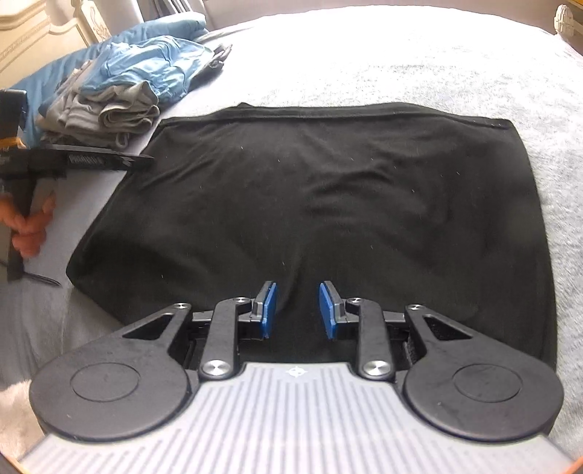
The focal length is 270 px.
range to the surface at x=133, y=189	30.0cm
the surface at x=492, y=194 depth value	18.6cm
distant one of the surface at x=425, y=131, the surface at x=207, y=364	The surface at x=425, y=131
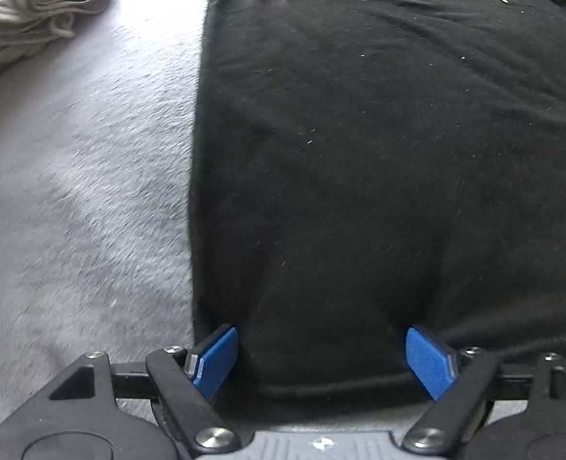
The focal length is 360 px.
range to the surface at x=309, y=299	17.1cm
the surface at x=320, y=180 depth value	19.5cm
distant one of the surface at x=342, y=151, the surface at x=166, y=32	The surface at x=166, y=32
